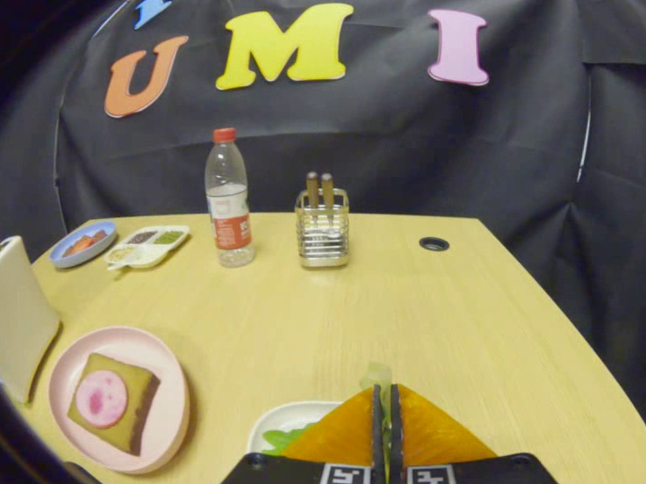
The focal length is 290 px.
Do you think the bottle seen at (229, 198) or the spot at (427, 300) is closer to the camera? It looks like the spot at (427, 300) is nearer.
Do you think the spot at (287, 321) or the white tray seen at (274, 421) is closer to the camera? It looks like the white tray seen at (274, 421) is nearer.
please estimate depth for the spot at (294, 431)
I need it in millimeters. Approximately 181 millimeters.
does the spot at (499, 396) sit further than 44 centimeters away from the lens Nope
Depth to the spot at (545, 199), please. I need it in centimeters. That's 64.8 centimeters.
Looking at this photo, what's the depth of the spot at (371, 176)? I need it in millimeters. Its depth is about 752 millimeters.
